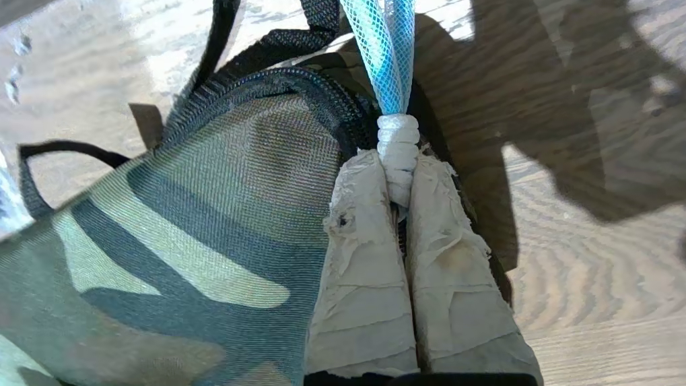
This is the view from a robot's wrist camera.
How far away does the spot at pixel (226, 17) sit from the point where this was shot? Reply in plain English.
About 11.9 inches from the camera.
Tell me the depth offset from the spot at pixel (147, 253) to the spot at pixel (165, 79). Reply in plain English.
It's 5.9 inches deeper.
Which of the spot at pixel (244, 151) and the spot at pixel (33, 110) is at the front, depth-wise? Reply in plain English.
The closer one is the spot at pixel (244, 151).
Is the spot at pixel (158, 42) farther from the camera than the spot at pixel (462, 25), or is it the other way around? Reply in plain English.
Looks like the spot at pixel (158, 42).
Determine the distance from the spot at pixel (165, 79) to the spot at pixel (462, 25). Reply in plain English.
Looks like 8.7 inches.
